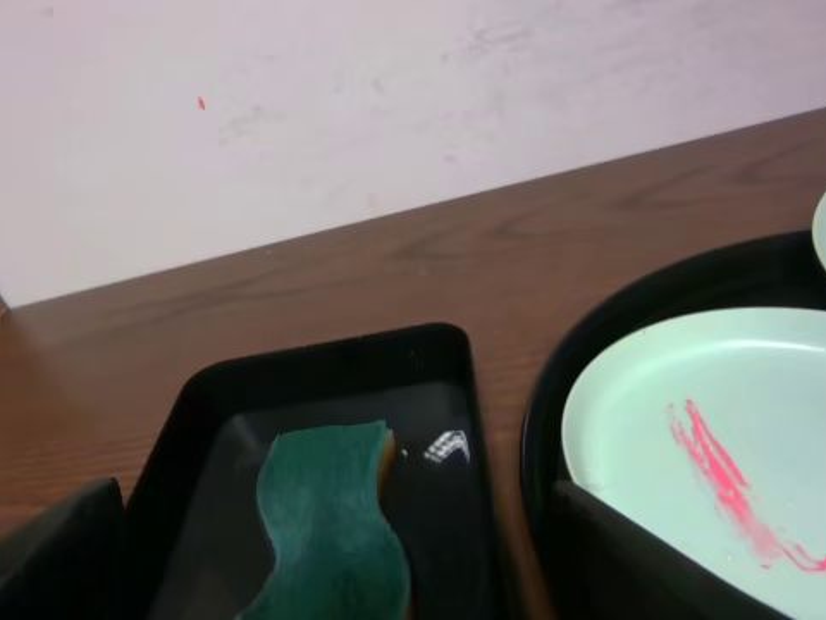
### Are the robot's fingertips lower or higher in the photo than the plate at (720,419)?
lower

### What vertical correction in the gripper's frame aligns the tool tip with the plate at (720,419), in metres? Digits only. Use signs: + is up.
-0.09

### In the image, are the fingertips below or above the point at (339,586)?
above

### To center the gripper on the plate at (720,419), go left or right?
right

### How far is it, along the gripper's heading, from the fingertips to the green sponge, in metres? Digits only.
0.09

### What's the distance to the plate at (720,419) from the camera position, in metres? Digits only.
0.27

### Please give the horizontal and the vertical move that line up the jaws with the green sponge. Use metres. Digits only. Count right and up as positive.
+0.00, -0.13

